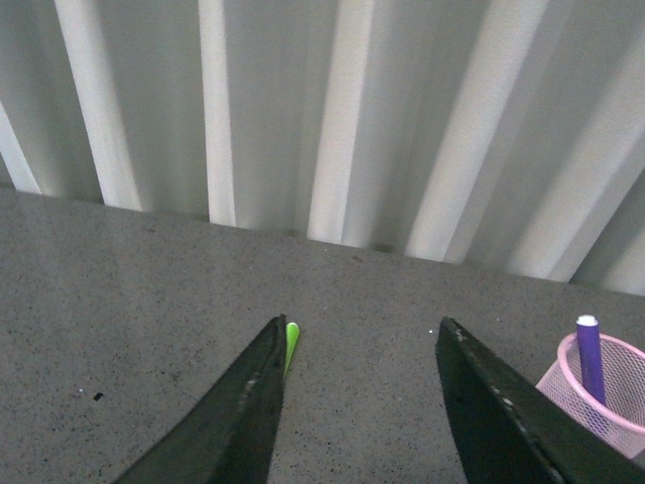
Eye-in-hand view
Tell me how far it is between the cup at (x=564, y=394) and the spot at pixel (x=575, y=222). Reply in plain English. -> About 29.1 cm, straight-line.
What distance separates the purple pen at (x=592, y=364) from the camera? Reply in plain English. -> That's 32.4 cm.
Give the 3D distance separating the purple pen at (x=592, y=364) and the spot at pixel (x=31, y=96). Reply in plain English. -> Roughly 68.4 cm.
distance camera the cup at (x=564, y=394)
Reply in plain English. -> About 30.2 cm.
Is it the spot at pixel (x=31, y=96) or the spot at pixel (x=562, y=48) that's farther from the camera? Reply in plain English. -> Looks like the spot at pixel (x=31, y=96).
